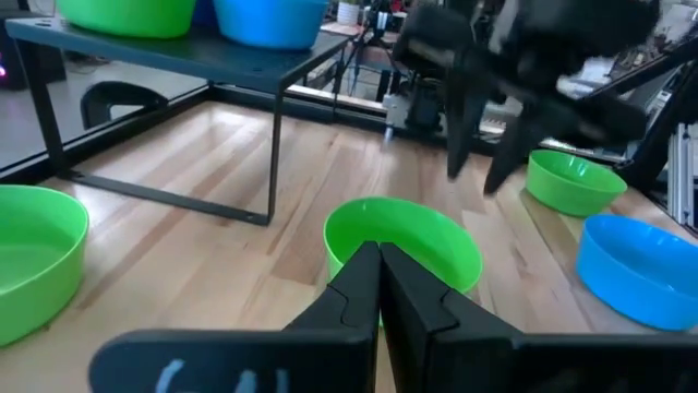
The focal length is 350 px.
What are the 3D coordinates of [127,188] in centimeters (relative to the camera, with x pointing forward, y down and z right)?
(33.6, -1.1, -21.5)

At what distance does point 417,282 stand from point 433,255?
0.231m

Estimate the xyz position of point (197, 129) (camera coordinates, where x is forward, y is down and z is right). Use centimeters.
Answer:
(48.2, -9.7, -21.0)

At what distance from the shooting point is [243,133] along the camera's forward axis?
499 millimetres

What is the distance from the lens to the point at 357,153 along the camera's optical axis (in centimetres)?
50.7

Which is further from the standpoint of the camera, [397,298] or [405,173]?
[405,173]

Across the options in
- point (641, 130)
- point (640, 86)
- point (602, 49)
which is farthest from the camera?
point (640, 86)

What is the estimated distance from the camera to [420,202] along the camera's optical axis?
1.365ft

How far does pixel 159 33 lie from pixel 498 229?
1.261ft

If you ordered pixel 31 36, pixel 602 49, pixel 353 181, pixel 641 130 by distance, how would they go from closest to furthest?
pixel 602 49
pixel 641 130
pixel 31 36
pixel 353 181

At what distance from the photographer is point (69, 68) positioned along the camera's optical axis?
2.898m

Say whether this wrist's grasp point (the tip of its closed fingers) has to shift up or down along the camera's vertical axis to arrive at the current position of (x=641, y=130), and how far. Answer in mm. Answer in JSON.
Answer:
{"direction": "up", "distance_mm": 68}

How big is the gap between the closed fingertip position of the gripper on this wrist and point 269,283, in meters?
0.178

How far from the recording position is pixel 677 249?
0.338m

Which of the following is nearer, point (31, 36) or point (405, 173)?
point (31, 36)

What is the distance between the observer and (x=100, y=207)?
30.7cm

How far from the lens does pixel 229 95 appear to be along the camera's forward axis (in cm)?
59.7

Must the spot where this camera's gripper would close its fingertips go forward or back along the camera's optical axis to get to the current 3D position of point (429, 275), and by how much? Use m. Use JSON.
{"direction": "back", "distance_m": 0.028}

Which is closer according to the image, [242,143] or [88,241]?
[88,241]

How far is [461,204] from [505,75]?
0.674 feet

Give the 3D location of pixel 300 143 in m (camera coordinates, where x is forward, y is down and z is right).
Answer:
(0.503, -0.080, -0.073)

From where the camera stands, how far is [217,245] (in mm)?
293

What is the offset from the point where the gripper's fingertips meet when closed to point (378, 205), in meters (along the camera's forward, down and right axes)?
(0.189, -0.014, 0.013)

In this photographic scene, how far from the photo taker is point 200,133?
0.474m

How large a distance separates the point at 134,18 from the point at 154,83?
277 mm

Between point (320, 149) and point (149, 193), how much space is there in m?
0.232

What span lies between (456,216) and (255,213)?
0.219m
